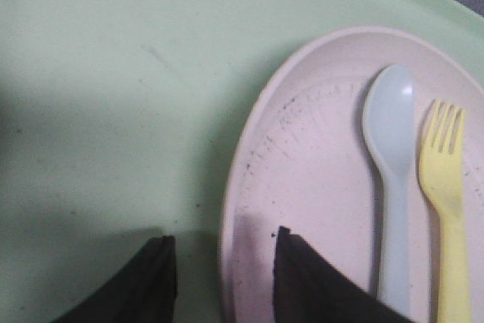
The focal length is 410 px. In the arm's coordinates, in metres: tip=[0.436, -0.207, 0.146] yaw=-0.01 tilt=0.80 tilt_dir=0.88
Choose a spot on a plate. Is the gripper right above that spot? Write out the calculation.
Plate: at (303, 174)
Where the gripper would land: (223, 286)
Gap right in the picture ~ 0.046 m
Gap up in the picture ~ 0.040 m
Picture right, in the arm's axes = (cos(yaw), sin(yaw)) = (cos(-0.01), sin(-0.01)) = (1.000, -0.010)
Picture up, in the arm's axes = (-sin(yaw), cos(yaw)) = (0.010, 1.000)
Move = gap right * picture right + gap up * picture up = 0.046 * (1.000, -0.010) + 0.040 * (0.010, 1.000) = (0.046, 0.040) m
New position = tip + move = (0.436, -0.207) + (0.046, 0.040) = (0.482, -0.167) m
Distance to move = sqrt(0.046**2 + 0.040**2) = 0.061 m
Lined up (within 0.02 m)? 0.061 >= 0.02, so no
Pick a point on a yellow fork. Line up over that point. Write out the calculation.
Yellow fork: at (439, 164)
Where the gripper would land: (223, 286)
Gap right in the picture ~ 0.124 m
Gap up in the picture ~ 0.055 m
Picture right, in the arm's axes = (cos(yaw), sin(yaw)) = (cos(-0.01), sin(-0.01)) = (1.000, -0.010)
Picture up, in the arm's axes = (-sin(yaw), cos(yaw)) = (0.010, 1.000)
Move = gap right * picture right + gap up * picture up = 0.124 * (1.000, -0.010) + 0.055 * (0.010, 1.000) = (0.125, 0.054) m
New position = tip + move = (0.436, -0.207) + (0.125, 0.054) = (0.561, -0.153) m
Distance to move = sqrt(0.125**2 + 0.054**2) = 0.136 m
Lined up to begin with (within 0.02 m)? 0.136 >= 0.02, so no
